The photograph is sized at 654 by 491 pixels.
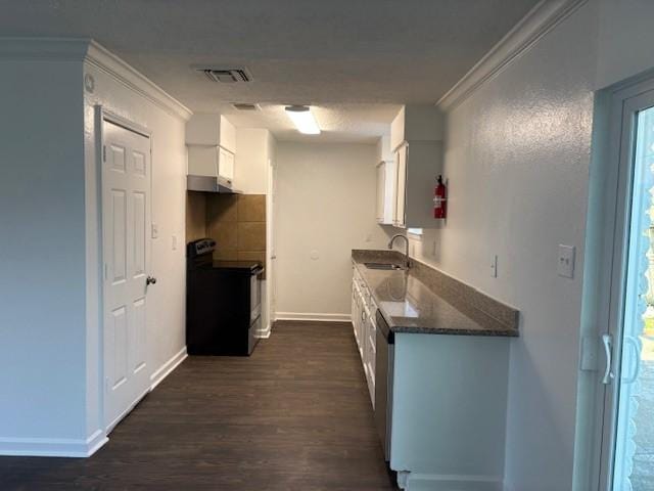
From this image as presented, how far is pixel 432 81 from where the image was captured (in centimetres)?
310

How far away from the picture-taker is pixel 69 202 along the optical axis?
8.52 feet

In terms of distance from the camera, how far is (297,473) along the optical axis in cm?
254

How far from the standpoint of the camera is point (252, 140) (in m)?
5.16

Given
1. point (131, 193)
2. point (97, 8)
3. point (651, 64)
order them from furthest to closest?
point (131, 193) → point (97, 8) → point (651, 64)

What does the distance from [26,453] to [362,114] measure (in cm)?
358

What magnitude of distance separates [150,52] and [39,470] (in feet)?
7.95

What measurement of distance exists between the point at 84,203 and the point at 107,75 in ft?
2.75

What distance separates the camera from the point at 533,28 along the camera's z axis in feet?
6.81

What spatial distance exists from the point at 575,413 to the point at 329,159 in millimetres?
4913

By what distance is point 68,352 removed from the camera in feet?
8.67

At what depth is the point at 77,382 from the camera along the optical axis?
265 centimetres

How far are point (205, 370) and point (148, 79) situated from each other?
8.27 ft

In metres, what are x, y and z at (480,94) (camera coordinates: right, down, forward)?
(0.96, -0.94, 2.87)

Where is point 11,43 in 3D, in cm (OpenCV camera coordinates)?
(-174, -111, 252)

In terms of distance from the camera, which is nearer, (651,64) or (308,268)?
(651,64)

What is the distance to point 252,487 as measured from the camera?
239 cm

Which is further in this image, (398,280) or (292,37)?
(398,280)

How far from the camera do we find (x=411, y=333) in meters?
2.37

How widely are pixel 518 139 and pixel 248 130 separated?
11.5 feet

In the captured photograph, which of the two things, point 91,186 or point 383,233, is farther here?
point 383,233

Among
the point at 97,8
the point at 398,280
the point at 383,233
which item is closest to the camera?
the point at 97,8

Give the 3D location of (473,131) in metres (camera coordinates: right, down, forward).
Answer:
(0.96, -0.75, 2.99)
